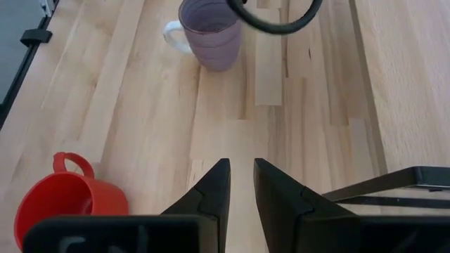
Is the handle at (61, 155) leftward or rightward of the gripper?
left
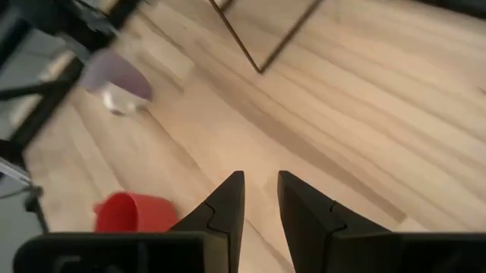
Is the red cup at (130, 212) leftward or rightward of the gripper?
left
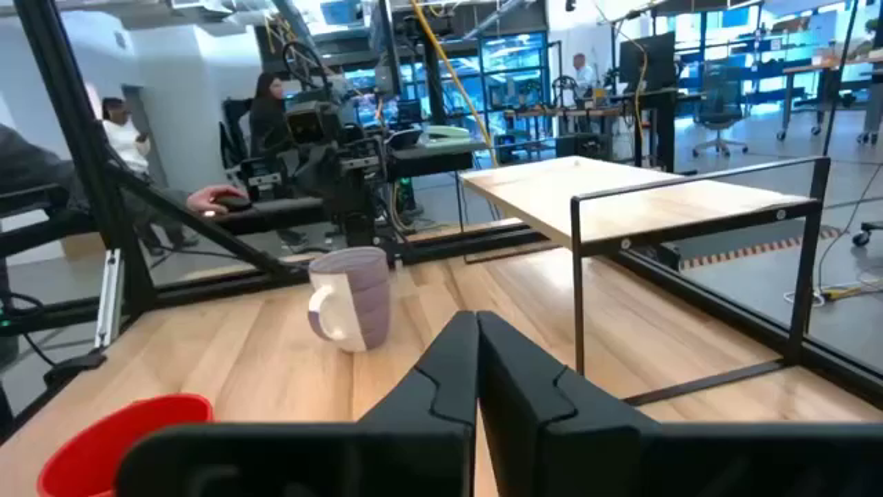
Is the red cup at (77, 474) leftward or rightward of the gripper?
left
